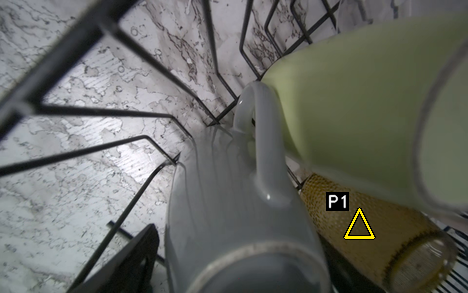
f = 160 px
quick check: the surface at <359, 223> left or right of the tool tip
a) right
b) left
a
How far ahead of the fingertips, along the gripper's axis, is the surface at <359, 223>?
16 mm
